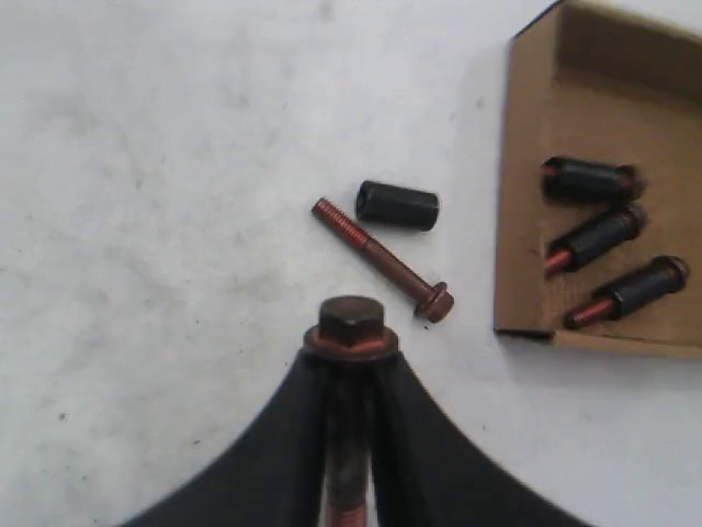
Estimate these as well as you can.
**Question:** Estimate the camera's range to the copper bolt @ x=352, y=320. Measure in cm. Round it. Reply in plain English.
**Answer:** Seen from the camera, the copper bolt @ x=352, y=320 lies at a depth of 10 centimetres.

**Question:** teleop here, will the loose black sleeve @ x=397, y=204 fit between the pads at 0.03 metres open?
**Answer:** yes

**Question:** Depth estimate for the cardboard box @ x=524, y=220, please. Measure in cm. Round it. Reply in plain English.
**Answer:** Along the camera's viewing axis, the cardboard box @ x=524, y=220 is 24 centimetres out.

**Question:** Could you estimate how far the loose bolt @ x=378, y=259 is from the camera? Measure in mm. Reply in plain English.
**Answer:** Relative to the camera, the loose bolt @ x=378, y=259 sits at a depth of 230 millimetres.

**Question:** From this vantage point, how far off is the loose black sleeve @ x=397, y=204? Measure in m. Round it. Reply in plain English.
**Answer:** The loose black sleeve @ x=397, y=204 lies at roughly 0.23 metres from the camera.

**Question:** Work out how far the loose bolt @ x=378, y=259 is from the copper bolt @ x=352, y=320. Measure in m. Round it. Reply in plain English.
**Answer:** The direct distance between the loose bolt @ x=378, y=259 and the copper bolt @ x=352, y=320 works out to 0.13 metres.

